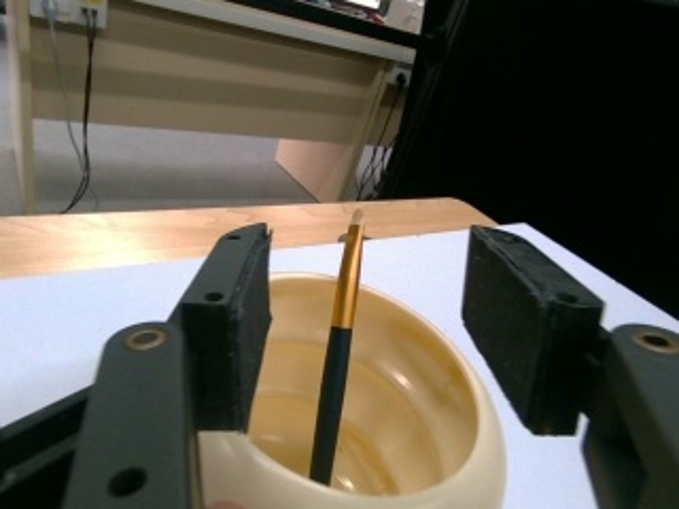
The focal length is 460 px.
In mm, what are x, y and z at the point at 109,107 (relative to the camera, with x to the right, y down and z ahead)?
(-656, -421, 1276)

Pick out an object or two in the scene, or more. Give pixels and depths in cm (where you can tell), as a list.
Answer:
- pen (340, 340)
- pot (465, 435)
- wooden desk (192, 85): 138.0 cm

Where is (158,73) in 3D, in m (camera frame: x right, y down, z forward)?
(-0.524, -0.525, 1.300)

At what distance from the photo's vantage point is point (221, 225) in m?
0.385

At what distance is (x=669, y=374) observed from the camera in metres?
0.063

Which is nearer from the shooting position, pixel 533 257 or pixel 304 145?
pixel 533 257

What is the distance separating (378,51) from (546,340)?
1.667 metres

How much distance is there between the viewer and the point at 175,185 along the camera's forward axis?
1763mm

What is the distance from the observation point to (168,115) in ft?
4.568

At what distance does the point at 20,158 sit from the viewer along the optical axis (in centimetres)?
134.3

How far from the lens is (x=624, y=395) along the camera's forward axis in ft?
0.209

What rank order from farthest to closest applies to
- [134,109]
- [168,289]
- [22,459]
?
[134,109], [168,289], [22,459]

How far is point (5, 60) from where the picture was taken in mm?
2384

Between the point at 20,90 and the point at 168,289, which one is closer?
the point at 168,289

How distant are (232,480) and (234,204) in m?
1.751

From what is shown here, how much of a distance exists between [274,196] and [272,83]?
0.530 m

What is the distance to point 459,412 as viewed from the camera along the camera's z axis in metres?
0.139

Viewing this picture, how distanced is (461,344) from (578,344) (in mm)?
251
